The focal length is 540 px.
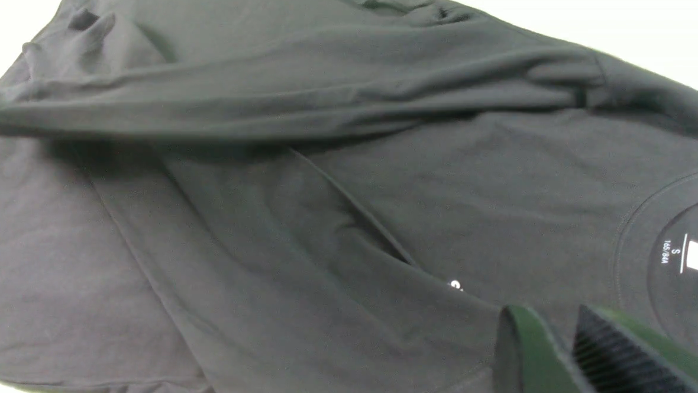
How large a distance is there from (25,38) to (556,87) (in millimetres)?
529

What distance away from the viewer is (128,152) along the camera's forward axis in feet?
1.572

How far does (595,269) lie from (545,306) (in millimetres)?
47

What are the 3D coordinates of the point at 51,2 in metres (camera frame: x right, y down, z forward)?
(-0.320, -0.209, 0.592)

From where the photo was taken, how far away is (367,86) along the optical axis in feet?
1.571

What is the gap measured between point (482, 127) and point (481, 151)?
24 mm

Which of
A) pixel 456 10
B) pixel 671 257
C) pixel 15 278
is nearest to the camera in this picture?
pixel 671 257

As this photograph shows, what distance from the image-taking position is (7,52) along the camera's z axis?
562mm

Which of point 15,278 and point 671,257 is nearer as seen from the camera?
point 671,257

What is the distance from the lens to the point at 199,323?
397mm

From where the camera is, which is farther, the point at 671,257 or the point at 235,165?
the point at 235,165

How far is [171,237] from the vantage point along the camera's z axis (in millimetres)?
434

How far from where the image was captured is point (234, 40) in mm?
528

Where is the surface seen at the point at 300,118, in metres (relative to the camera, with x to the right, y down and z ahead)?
(-0.042, -0.069, 0.473)

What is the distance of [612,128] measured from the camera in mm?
433

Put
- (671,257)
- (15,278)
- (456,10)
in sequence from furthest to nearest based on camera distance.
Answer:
(456,10), (15,278), (671,257)

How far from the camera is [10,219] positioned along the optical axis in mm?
462

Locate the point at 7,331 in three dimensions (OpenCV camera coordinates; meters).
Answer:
(-0.259, 0.102, 0.414)

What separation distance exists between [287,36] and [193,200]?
0.187 metres

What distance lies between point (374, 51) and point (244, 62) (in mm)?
124

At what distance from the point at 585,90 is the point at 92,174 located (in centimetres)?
42.9

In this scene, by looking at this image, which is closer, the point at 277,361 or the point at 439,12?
the point at 277,361

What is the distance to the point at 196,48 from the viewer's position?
0.529 meters
